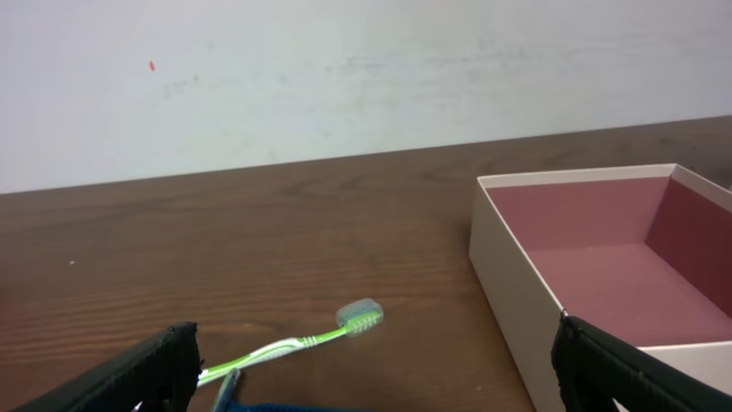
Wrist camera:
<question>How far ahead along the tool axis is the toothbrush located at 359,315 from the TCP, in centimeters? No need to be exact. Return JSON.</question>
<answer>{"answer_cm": 17}</answer>
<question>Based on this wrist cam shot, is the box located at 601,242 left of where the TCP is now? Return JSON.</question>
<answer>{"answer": false}</answer>
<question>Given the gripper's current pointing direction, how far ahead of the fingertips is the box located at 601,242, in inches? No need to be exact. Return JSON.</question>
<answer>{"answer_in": 10}</answer>
